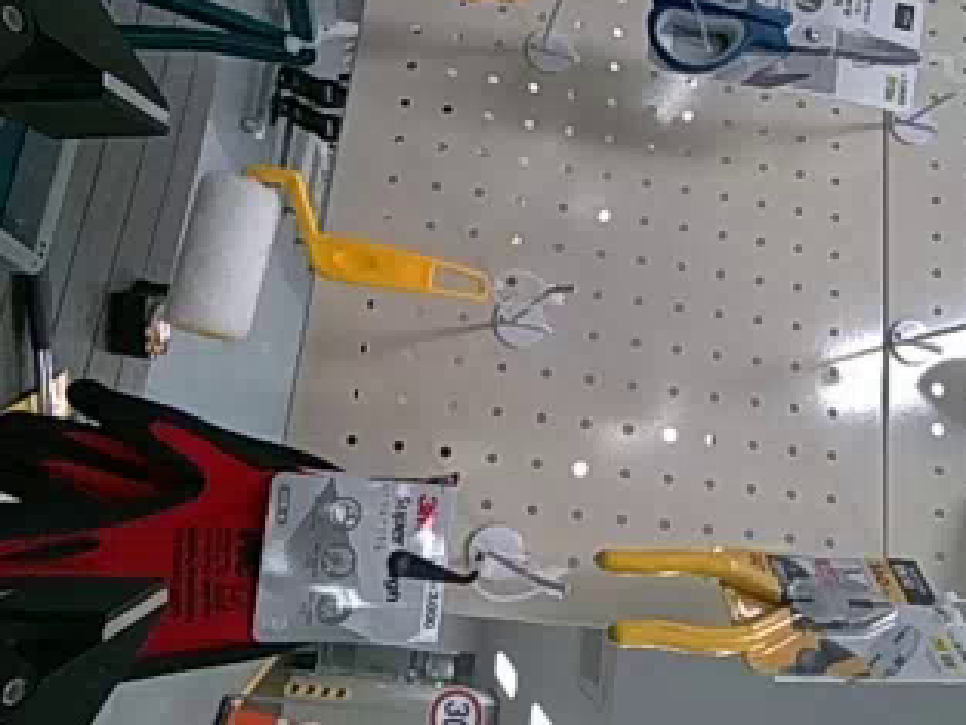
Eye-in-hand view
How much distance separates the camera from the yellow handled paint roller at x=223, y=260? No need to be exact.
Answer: Approx. 33 cm.
